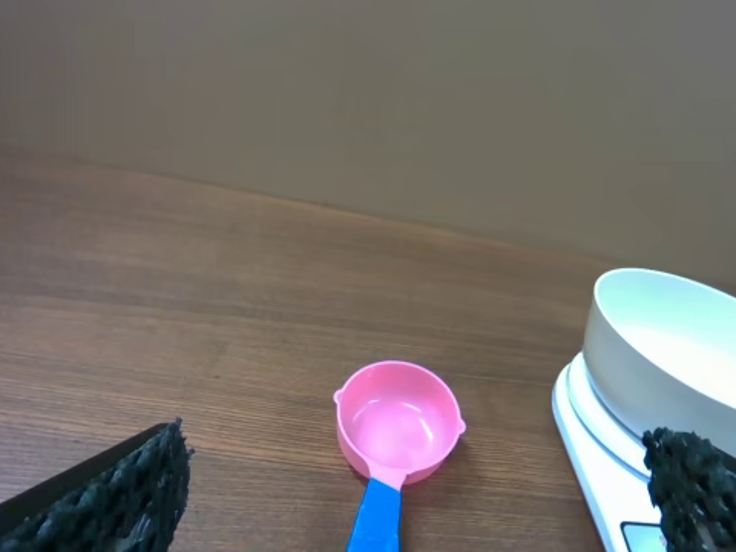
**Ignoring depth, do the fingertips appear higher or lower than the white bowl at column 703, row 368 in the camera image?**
lower

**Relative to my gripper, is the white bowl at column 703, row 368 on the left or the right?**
right

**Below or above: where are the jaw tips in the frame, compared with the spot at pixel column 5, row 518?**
above

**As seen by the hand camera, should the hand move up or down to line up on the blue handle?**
down

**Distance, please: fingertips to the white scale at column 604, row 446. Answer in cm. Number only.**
26.6

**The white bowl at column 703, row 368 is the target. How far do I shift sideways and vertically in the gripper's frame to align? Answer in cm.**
21.8 to the right, 16.7 down

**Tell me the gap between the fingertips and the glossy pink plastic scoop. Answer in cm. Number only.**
23.3

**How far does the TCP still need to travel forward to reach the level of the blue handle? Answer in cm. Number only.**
9.8

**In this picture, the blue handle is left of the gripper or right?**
left

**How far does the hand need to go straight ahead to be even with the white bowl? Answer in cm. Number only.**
25.3

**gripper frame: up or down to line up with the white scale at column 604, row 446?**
down

